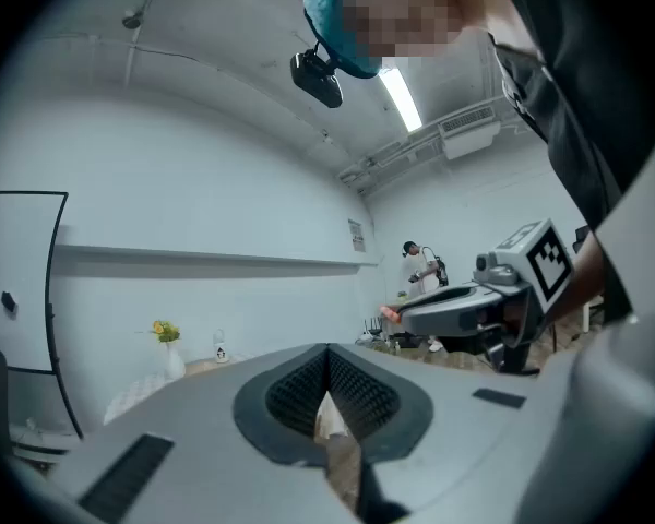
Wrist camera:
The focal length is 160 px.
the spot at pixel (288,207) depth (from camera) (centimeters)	166.9
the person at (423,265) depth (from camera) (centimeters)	254.8
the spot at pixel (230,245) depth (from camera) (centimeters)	111.9
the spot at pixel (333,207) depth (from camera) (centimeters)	234.8
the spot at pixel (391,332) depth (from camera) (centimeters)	284.5
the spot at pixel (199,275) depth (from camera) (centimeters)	101.2
